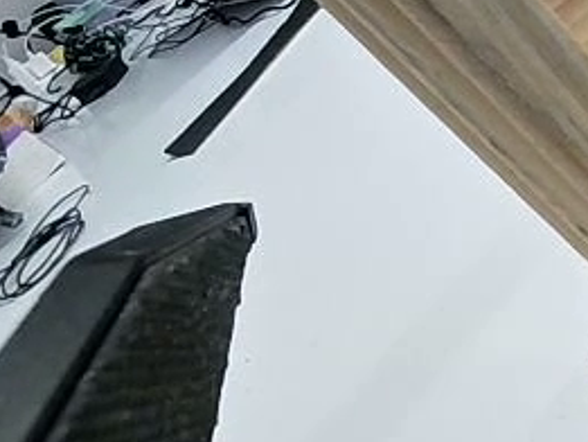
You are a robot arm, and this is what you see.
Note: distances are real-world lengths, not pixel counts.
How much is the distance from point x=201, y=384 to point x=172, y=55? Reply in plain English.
The real-world distance between point x=201, y=384 and point x=172, y=55 is approximately 101 cm.
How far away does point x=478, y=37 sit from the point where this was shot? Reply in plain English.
The z-distance from the camera to point x=478, y=37 is 11 cm.
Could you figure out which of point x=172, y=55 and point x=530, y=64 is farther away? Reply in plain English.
Between point x=172, y=55 and point x=530, y=64, the greater distance from the camera belongs to point x=172, y=55.
